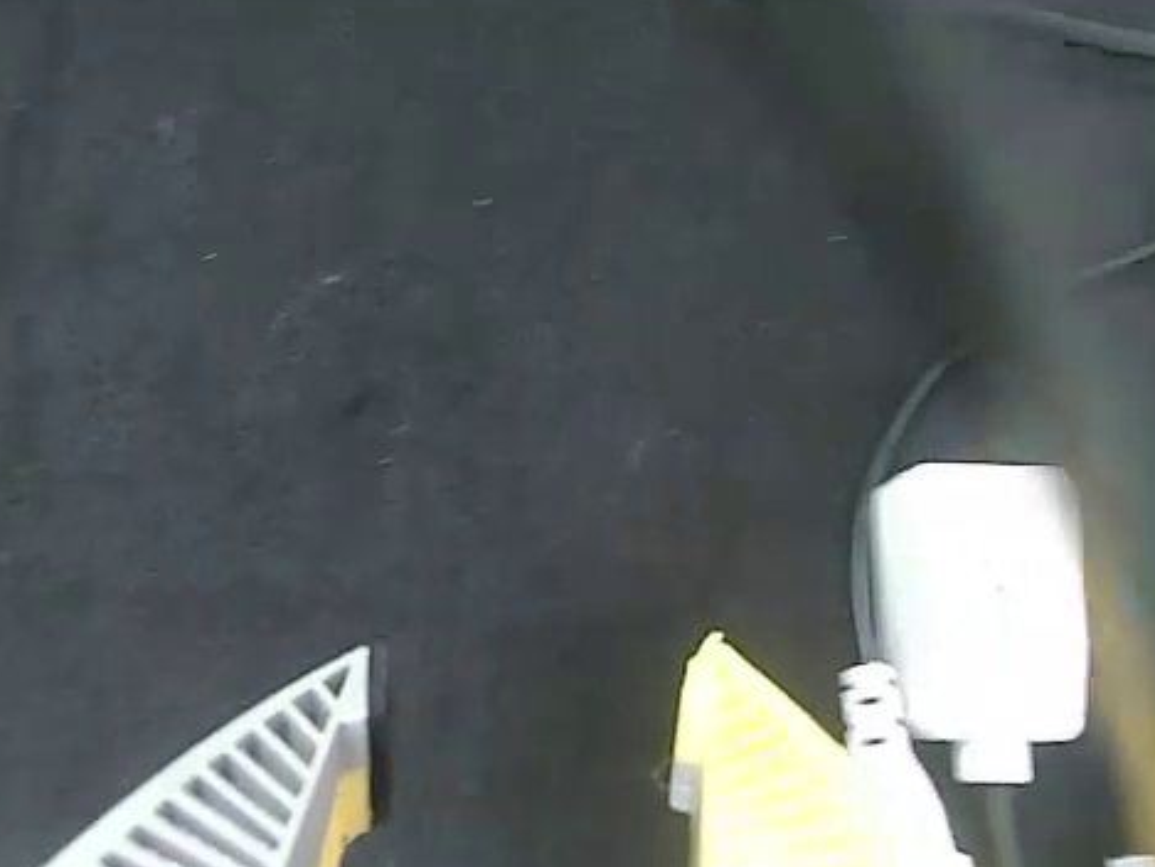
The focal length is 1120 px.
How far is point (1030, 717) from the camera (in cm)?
19.3
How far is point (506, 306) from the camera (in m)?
0.221
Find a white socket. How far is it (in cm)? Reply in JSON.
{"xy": [978, 597], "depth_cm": 19.4}
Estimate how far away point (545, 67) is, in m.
0.237
